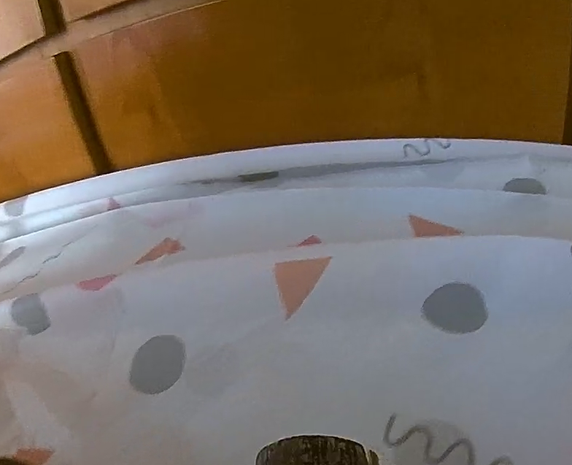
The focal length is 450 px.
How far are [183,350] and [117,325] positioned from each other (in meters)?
0.045

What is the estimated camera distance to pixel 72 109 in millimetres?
348

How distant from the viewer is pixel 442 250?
192 millimetres

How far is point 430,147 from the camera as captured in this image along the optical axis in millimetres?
297

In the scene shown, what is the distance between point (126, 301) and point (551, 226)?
235 mm

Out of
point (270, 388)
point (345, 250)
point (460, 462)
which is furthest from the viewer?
point (345, 250)

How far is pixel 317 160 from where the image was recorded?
0.320 meters

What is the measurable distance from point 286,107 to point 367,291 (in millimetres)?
181

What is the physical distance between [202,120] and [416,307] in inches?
8.97

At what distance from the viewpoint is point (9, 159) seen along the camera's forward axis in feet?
1.232

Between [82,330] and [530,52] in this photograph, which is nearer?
[82,330]

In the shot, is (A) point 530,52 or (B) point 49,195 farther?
(B) point 49,195

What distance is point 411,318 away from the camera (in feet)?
0.620

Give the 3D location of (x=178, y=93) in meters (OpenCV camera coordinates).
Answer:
(-0.082, -0.112, 0.332)

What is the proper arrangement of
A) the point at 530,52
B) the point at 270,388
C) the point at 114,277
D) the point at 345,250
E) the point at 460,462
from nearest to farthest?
1. the point at 460,462
2. the point at 270,388
3. the point at 345,250
4. the point at 114,277
5. the point at 530,52

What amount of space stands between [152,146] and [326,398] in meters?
0.268

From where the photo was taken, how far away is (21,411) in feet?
0.607

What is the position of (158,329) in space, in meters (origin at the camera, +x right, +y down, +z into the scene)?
(-0.063, 0.045, 0.211)

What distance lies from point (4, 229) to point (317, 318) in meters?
0.330

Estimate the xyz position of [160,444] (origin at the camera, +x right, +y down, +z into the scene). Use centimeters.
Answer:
(-5.2, 8.1, 15.9)

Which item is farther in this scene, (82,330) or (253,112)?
(253,112)

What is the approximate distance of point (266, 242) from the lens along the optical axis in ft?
0.855

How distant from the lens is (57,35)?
31.5 cm
